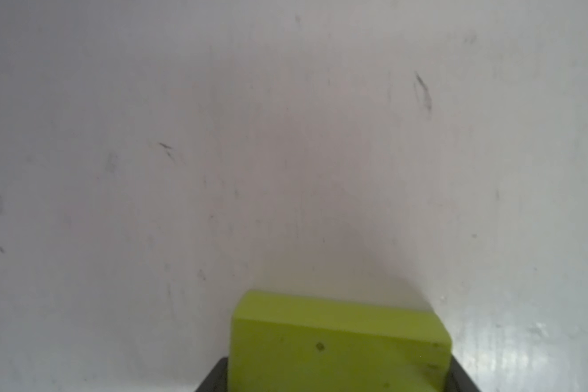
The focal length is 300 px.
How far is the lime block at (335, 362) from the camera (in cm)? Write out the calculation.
Actual size ≈ 5.6 cm
Opposite edges: (229, 351), (447, 375)
Apparent size = sqrt((447 - 229)^2 + (375 - 351)^2) = 219 px
Depth = focal length * actual size / apparent size = 300 * 5.6 / 219 = 7.7 cm
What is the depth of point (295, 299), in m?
0.088
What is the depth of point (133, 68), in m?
0.083
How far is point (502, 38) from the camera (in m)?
0.079
